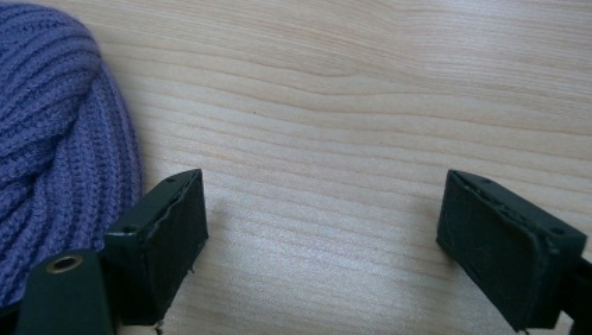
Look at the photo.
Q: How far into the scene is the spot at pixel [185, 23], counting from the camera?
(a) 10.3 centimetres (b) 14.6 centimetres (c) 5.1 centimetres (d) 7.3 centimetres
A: (b)
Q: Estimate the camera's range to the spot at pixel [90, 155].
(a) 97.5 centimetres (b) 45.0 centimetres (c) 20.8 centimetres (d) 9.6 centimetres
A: (d)
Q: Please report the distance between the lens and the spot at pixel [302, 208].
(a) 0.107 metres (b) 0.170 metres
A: (a)
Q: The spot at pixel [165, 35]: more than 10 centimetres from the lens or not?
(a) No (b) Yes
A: (b)
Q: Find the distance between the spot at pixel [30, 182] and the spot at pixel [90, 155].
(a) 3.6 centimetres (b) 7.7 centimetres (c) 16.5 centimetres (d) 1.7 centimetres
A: (d)
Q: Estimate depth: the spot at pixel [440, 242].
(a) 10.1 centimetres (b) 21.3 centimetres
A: (a)
